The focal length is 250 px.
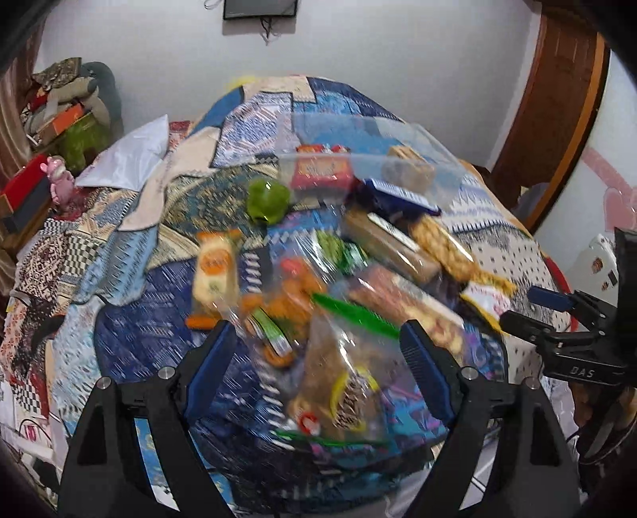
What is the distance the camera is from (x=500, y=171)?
66.42 inches

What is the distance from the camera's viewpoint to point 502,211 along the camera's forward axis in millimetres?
384

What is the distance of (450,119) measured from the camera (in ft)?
4.841

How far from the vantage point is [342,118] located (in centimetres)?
35.7

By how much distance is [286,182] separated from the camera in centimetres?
27.8

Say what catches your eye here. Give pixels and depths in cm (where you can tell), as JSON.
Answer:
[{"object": "patterned bedspread", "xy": [131, 319], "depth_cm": 19.4}, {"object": "wooden door", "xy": [557, 112]}, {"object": "white pillow", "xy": [131, 159], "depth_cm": 62.9}, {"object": "clear plastic box", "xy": [358, 167]}, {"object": "green cup", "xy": [267, 199], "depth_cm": 25.9}, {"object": "red packet", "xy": [321, 171], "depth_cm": 27.2}]

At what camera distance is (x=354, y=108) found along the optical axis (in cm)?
59.0

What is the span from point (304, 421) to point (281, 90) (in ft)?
2.280

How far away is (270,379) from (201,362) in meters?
0.110

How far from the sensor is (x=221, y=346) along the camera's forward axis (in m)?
0.087

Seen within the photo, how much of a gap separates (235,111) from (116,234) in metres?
0.391

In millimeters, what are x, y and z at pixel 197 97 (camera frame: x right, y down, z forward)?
(-744, -973, 1122)

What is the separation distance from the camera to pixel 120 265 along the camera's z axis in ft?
0.832

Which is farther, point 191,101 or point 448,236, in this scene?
point 191,101

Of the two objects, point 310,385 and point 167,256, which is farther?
point 167,256

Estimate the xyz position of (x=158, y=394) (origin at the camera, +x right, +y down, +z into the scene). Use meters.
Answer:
(-0.050, 0.042, 0.054)

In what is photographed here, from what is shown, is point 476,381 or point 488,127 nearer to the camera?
point 476,381

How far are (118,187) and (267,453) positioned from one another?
842mm
